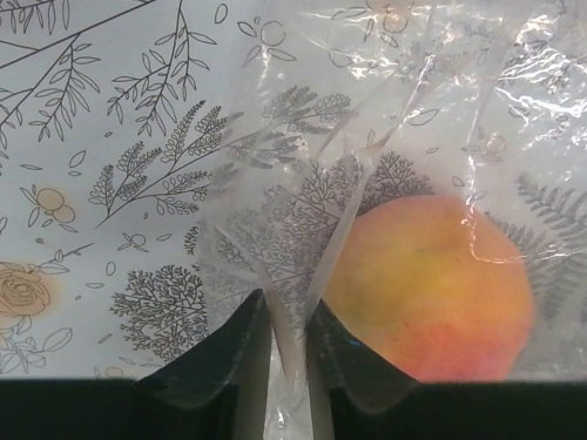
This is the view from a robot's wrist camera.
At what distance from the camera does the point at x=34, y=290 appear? 0.201 m
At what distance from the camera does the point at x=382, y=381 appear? 0.075 m
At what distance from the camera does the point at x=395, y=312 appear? 0.150 m
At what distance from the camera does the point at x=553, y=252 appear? 0.207 m
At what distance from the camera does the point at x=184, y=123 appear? 0.170 m
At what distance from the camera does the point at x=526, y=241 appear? 0.203 m
